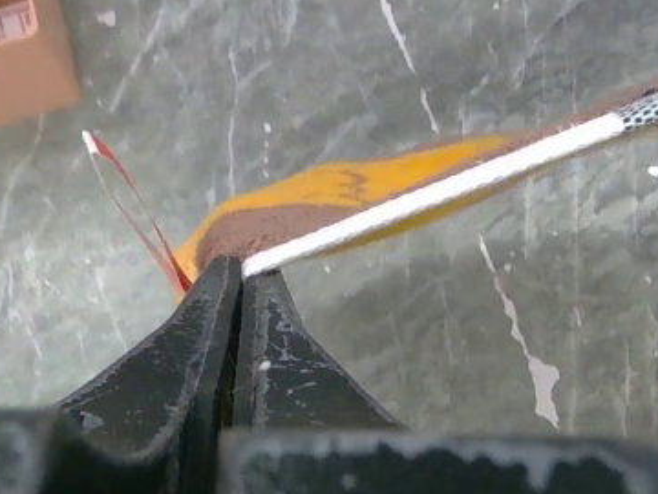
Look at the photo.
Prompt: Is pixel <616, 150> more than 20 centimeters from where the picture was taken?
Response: yes

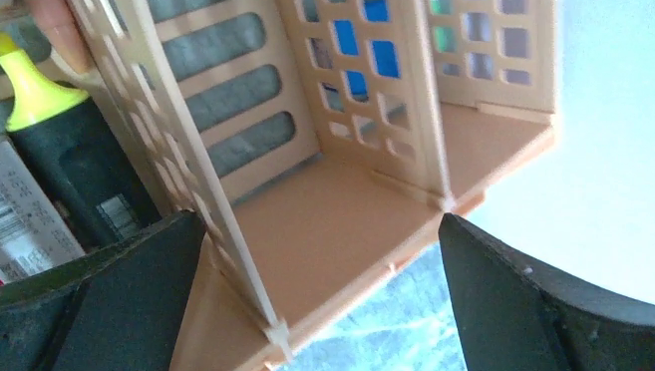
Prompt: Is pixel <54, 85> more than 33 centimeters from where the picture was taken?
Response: no

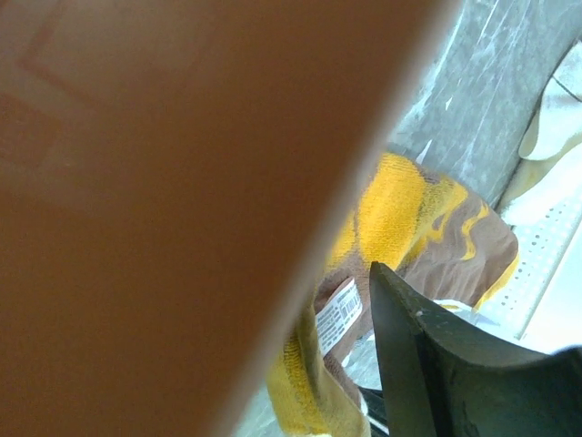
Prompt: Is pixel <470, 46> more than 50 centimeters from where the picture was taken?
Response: no

